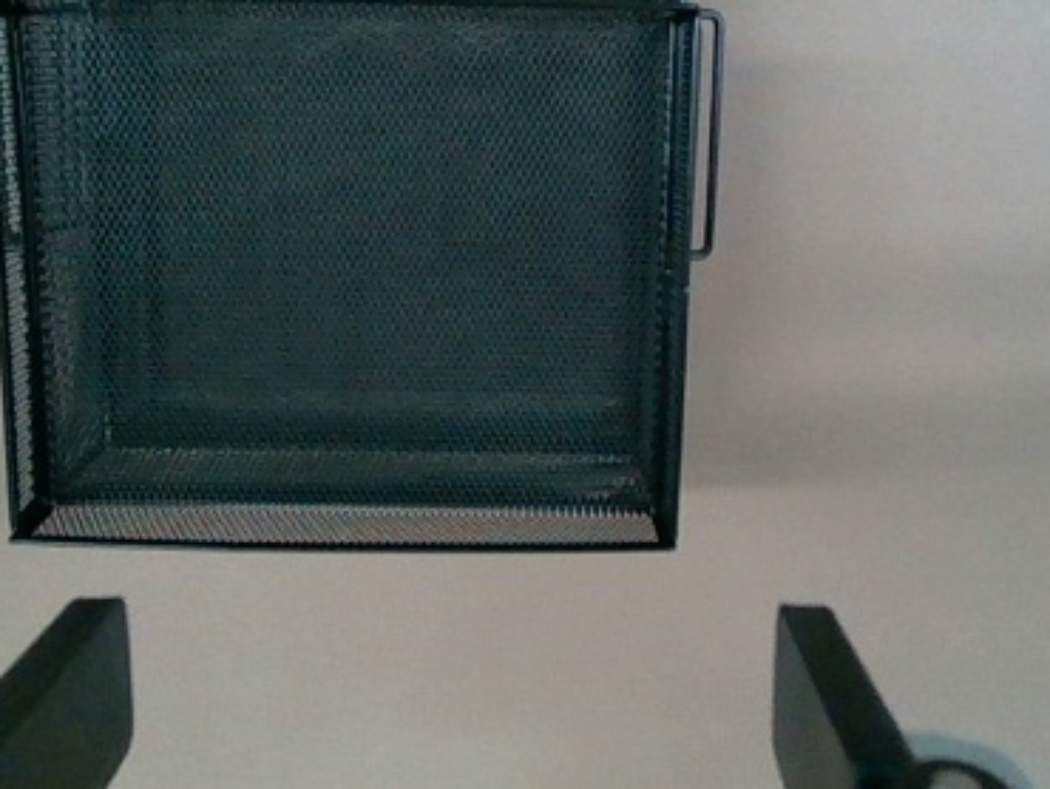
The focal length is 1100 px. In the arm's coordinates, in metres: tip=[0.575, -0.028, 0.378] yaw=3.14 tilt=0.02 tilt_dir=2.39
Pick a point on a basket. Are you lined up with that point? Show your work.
Basket: pixel (341, 63)
Where the gripper would land: (495, 257)
Error right in the picture ≈ -0.069 m
Error up in the picture ≈ 0.094 m
Picture right, in the arm's axes = (cos(yaw), sin(yaw)) = (cos(3.14), sin(3.14)) = (-1.000, 0.002)
Picture up, in the arm's axes = (-sin(yaw), cos(yaw)) = (-0.002, -1.000)
Move = error right · picture right + error up · picture up = -0.069 · (-1.000, 0.002) + 0.094 · (-0.002, -1.000) = (0.069, -0.094) m
Target = tip + move = (0.575, -0.028) + (0.069, -0.094) = (0.644, -0.122) m
Distance to move = √(0.069² + (-0.094)²) = 0.117 m
Lined up (within 0.02 m)? 0.117 ≥ 0.02, so no
